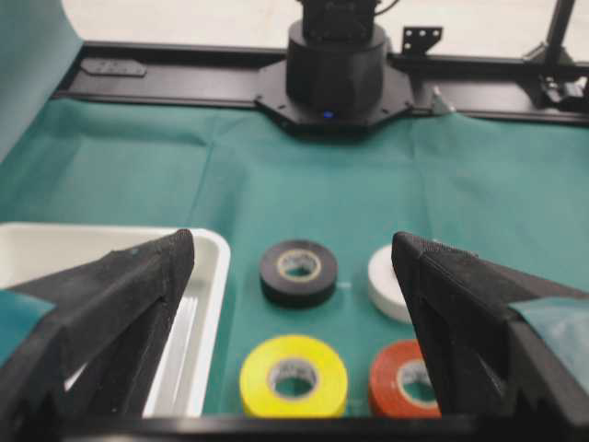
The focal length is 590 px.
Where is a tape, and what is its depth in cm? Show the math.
Position in the image: (282, 359)
Opposite edges: (240, 376), (346, 376)
Span in pixels = 346 - 240 = 106 px
Physical span ≈ 7.5 cm
Distance from the camera = focal length · physical span / span in pixels = 590 · 7.5 / 106 = 41.7 cm
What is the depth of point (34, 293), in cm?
10.5
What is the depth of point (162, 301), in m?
0.143
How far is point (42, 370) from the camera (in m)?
0.088
